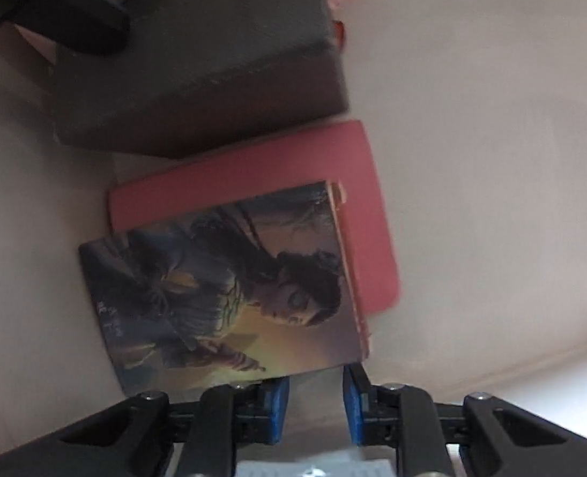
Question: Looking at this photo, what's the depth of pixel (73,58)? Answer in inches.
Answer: Depth: 3.1 in.

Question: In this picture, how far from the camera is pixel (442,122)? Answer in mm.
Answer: It's 135 mm away.

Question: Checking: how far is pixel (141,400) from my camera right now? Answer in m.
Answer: The camera is 0.085 m from pixel (141,400).

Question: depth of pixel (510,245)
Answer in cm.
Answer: 13.7 cm.

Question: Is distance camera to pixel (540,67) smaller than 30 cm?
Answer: Yes

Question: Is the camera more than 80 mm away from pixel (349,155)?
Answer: Yes

